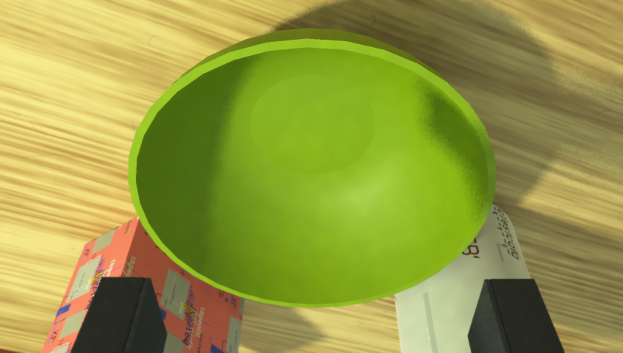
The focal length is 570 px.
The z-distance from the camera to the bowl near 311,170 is 28 centimetres.
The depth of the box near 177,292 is 30 centimetres.
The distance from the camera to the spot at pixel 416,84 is 22 centimetres.
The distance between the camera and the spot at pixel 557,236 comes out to 31 centimetres.
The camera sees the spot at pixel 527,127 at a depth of 26 centimetres.
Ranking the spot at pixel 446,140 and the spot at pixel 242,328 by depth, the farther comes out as the spot at pixel 242,328.
